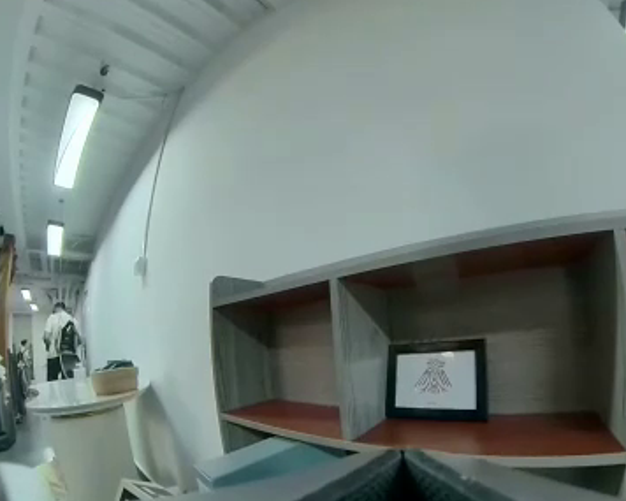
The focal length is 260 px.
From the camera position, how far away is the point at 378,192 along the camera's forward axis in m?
0.49

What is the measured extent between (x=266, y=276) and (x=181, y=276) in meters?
0.52

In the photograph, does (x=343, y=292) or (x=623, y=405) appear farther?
(x=343, y=292)

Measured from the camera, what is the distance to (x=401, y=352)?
358mm

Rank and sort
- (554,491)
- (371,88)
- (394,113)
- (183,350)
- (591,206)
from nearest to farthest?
1. (554,491)
2. (591,206)
3. (394,113)
4. (371,88)
5. (183,350)

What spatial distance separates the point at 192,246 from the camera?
3.244ft

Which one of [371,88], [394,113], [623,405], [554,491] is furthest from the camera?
[371,88]

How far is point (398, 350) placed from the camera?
363mm

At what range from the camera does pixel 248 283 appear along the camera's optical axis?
59.4 cm

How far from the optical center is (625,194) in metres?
0.21

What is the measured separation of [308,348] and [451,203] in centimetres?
37.1

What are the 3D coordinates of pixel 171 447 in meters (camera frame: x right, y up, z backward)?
(-0.698, -0.800, -0.984)

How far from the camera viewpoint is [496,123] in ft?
1.22

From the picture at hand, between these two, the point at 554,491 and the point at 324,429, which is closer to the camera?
the point at 554,491

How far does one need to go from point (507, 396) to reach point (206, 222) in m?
0.96

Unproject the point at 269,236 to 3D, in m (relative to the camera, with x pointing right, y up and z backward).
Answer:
(-0.103, 0.034, -0.675)

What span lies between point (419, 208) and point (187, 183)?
1.04 meters

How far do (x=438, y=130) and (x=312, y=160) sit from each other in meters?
0.29

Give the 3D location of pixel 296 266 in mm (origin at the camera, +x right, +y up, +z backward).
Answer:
(-36, -33, -585)

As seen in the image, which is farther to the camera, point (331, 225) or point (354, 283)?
point (331, 225)

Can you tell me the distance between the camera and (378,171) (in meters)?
0.50

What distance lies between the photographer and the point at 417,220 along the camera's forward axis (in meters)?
0.42

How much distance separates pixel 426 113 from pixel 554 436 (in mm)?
554
